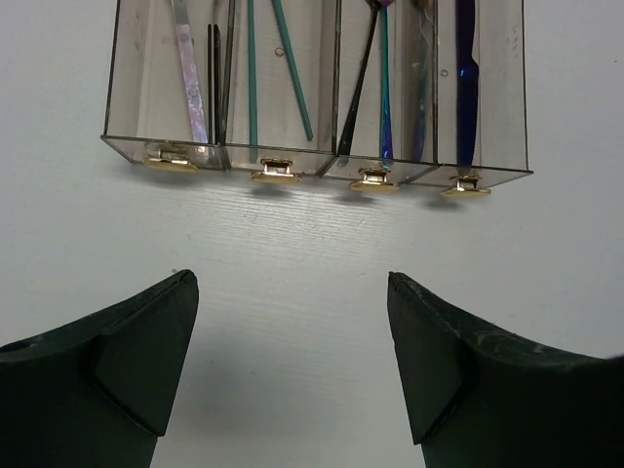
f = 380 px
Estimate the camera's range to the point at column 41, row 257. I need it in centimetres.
approx. 30.1 centimetres
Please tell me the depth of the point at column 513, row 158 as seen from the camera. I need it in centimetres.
approx. 31.9 centimetres
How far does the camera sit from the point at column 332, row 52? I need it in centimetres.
approx. 34.5 centimetres
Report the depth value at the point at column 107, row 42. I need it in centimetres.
approx. 32.1 centimetres
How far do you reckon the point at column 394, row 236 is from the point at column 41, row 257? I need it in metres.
approx. 0.294 metres
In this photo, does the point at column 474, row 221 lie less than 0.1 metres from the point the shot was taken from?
no
